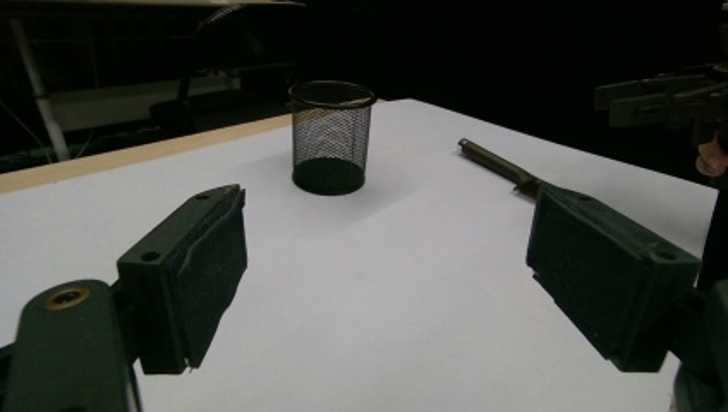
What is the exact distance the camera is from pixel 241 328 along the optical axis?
0.243 metres

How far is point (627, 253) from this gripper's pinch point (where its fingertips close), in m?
0.057

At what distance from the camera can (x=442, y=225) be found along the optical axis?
36.7cm

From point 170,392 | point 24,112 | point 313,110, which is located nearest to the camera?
point 170,392

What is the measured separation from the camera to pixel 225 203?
94 mm

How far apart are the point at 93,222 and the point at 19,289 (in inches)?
3.20

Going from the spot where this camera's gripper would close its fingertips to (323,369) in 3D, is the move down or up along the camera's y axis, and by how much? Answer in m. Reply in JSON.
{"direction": "down", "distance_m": 0.096}

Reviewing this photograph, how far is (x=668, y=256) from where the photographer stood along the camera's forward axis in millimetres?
72

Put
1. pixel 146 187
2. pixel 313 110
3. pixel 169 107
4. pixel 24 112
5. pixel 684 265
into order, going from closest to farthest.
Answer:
1. pixel 684 265
2. pixel 313 110
3. pixel 146 187
4. pixel 169 107
5. pixel 24 112

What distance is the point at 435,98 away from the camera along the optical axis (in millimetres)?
1498

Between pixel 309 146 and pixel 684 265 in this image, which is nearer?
pixel 684 265

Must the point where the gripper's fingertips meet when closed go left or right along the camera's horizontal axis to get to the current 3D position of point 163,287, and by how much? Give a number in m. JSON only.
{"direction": "left", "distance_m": 0.047}

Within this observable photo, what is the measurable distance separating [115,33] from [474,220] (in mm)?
1731

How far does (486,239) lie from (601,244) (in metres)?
0.280

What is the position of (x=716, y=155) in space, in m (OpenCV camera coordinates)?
(0.305, -0.044, 0.320)

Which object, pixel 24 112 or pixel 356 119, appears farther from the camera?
pixel 24 112

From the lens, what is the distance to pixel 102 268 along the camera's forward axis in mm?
276

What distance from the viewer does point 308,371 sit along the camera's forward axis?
0.221 metres

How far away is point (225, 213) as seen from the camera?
0.306 ft

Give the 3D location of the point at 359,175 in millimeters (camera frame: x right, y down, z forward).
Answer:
(-5, -33, 403)

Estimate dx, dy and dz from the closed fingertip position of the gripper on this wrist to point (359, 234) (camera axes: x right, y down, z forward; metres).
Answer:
(-0.014, 0.024, 0.231)

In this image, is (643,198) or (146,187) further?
(643,198)

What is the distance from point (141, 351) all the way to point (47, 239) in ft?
1.015

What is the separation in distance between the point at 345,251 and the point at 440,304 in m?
0.091

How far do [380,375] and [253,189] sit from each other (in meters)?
0.244

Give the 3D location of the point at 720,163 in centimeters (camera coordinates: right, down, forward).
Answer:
(30.9, -3.7, 32.1)

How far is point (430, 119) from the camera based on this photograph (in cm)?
65.1
